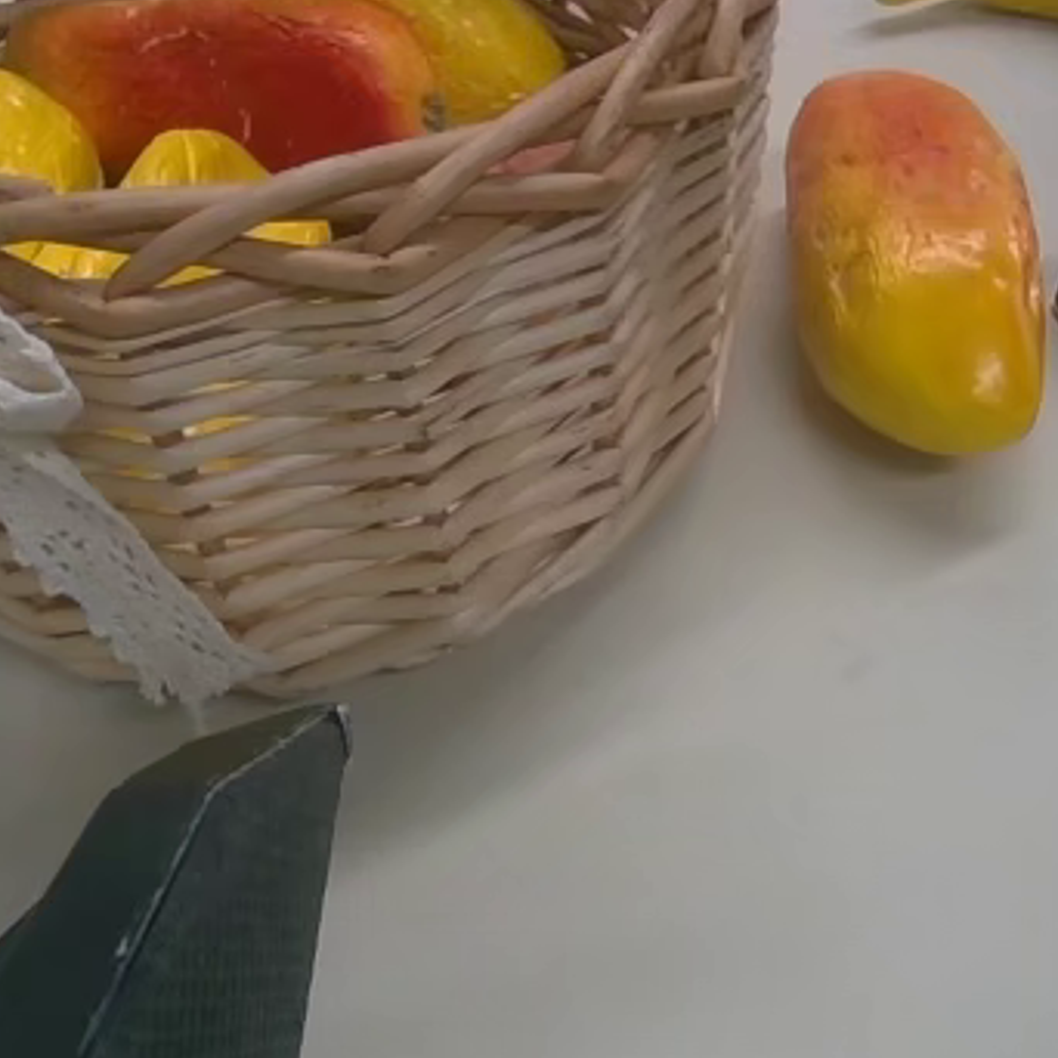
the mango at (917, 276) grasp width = 0.05m
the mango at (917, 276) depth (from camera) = 0.25m
